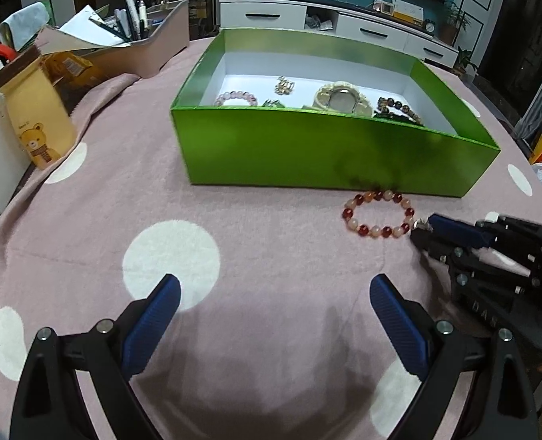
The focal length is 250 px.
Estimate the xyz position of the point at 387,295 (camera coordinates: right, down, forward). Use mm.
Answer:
(50, 33, 94)

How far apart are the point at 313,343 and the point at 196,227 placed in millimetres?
112

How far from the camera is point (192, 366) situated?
0.400ft

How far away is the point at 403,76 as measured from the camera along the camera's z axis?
0.28m

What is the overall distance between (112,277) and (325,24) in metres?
1.97

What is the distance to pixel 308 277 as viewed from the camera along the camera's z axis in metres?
0.16

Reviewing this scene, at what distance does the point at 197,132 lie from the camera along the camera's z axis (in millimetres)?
145

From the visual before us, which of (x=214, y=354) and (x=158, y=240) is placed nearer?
(x=214, y=354)

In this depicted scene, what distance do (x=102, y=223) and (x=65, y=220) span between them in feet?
0.15

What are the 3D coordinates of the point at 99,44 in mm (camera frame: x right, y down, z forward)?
(-231, -228, 200)

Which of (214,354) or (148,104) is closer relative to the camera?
(214,354)

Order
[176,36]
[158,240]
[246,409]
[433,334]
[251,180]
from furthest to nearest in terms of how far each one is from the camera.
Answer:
[176,36] → [251,180] → [158,240] → [246,409] → [433,334]

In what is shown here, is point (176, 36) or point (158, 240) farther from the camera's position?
point (176, 36)

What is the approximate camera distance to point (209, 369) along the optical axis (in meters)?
0.12

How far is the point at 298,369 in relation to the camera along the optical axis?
0.412 feet

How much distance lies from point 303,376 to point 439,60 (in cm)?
242.6

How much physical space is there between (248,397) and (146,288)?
94mm

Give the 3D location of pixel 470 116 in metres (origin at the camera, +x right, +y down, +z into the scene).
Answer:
(0.208, -0.104, 0.175)

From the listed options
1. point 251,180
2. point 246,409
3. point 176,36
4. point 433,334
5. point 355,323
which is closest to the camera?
point 433,334

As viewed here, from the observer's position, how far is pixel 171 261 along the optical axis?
0.16 m

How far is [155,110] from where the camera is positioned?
0.814 feet

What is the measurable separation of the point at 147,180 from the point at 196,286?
0.349ft

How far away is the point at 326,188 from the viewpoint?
0.20m
